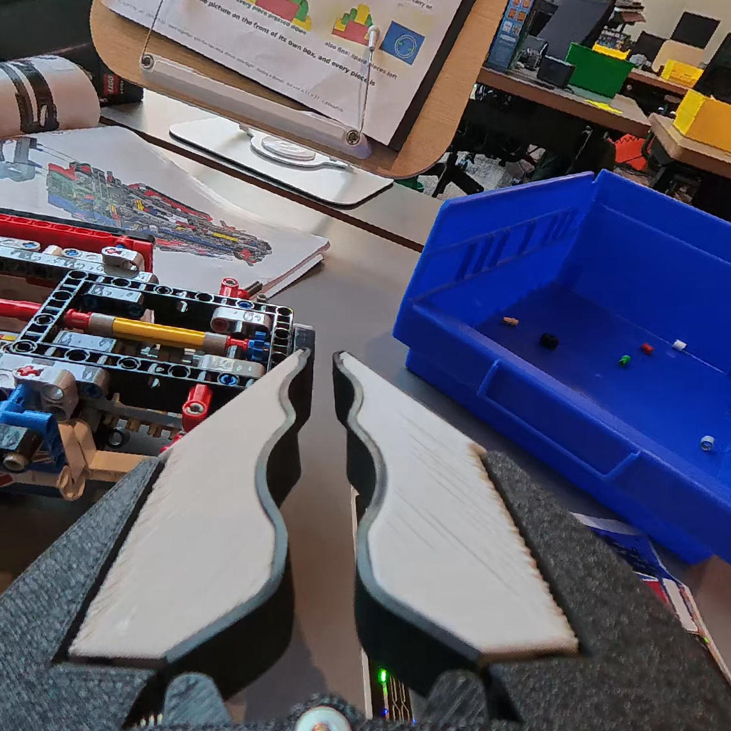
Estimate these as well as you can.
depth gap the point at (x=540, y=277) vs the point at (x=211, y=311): 27.4 centimetres.
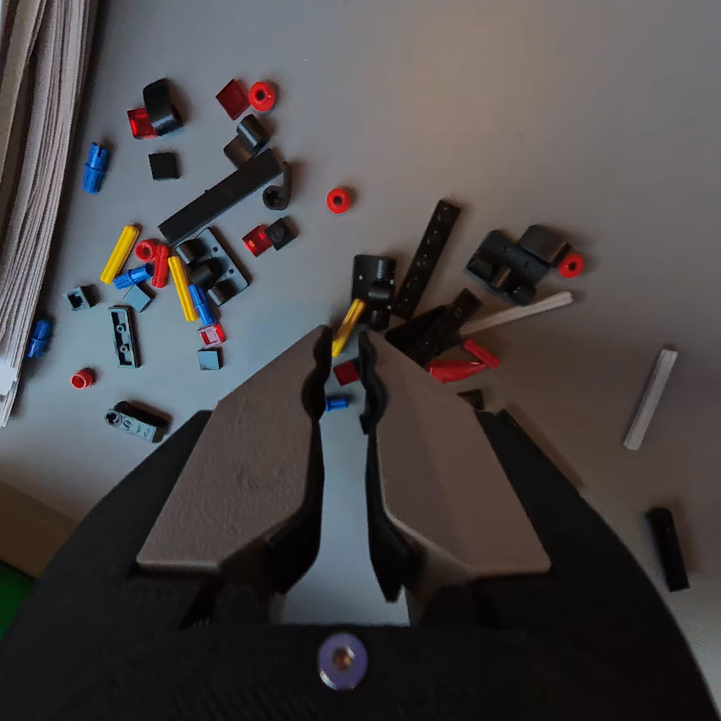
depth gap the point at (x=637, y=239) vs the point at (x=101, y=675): 9.6 centimetres.
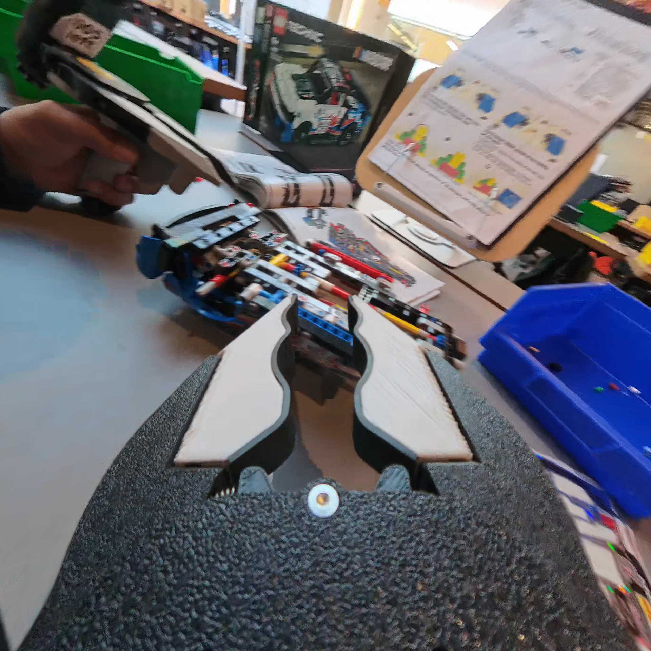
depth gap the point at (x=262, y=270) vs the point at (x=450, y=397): 13.4 centimetres.
